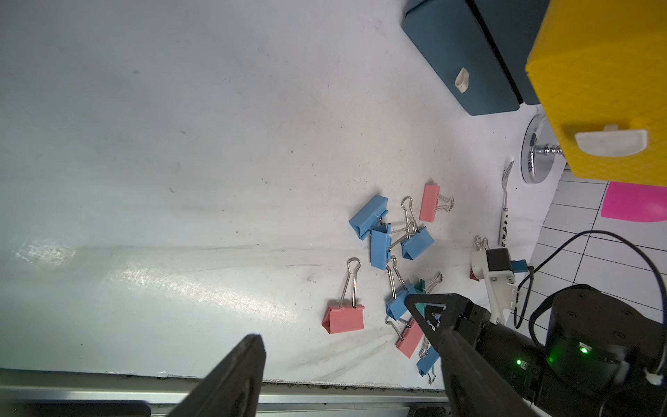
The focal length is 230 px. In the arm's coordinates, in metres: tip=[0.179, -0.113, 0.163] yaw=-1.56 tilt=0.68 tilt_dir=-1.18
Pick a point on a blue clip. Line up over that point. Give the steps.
Blue clip: at (373, 210)
Where the gripper would land: (246, 236)
Offset right in the picture ≈ 0.140 m
Offset up in the picture ≈ 0.006 m
Picture right, in the arm's axes = (cos(yaw), sin(yaw)) = (cos(-1.56), sin(-1.56)) = (0.011, -1.000)
Picture up, in the arm's axes = (-sin(yaw), cos(yaw)) = (1.000, 0.011)
Move = offset right · picture right + offset up · picture up = 0.140 · (0.011, -1.000) + 0.006 · (1.000, 0.011) = (0.008, -0.140) m
Target = tip + move = (0.179, -0.113) + (0.008, -0.140) = (0.187, -0.253) m
Distance to move = √(0.008² + (-0.140)²) = 0.140 m
Lined up before the move (within 0.02 m)? 0.140 ≥ 0.02, so no
